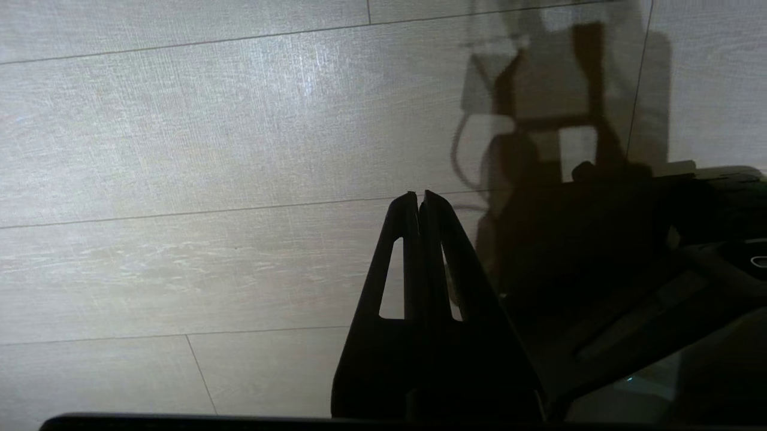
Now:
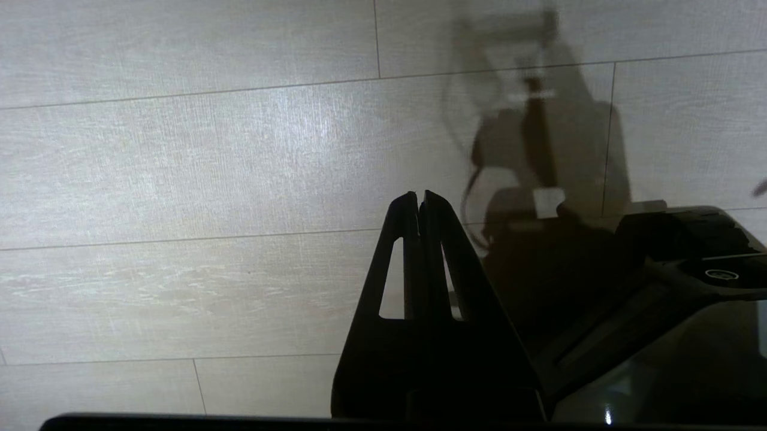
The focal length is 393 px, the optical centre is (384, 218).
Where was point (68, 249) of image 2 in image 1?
[36, 228]
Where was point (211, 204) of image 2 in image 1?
[187, 176]
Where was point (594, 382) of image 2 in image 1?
[615, 381]
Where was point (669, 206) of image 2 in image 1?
[698, 167]
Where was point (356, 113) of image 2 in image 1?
[344, 67]
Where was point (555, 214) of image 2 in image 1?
[570, 178]
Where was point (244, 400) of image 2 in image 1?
[243, 372]
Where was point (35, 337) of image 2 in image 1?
[18, 317]
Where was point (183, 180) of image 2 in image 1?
[151, 150]
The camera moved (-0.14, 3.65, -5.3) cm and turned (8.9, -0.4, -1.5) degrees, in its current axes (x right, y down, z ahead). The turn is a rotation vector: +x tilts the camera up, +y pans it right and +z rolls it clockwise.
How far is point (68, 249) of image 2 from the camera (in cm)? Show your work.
Match in image 1: (36, 228)
Lens distortion: small
With the camera's turn undone = (36, 228) rotated by (-8.9, 0.4, 1.5) degrees = (35, 280)
Parallax in x = 35 − 68 = -33 px
Pixels from centre = 35 − 384 = -349 px
Depth = (focal length × move right − pixels from centre × move ahead) / parallax = (393 × (-0.14) − (-349) × (-5.3)) / (-33) = (-55.02 − 1849.7) / (-33) = -1904.72 / (-33) = 57.7 cm
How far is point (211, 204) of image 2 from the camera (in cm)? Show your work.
Match in image 1: (187, 176)
Lens distortion: small
With the camera's turn undone = (187, 176) rotated by (-8.9, 0.4, 1.5) degrees = (192, 232)
Parallax in y = 232 − 204 = 28 px
Pixels from centre = 232 − 218 = 14 px
Depth = (focal length × move down − pixels from centre × move ahead) / parallax = (393 × 3.65 − 14 × (-5.3)) / 28 = (1434.45 − (-74.2)) / 28 = 1508.65 / 28 = 53.9 cm
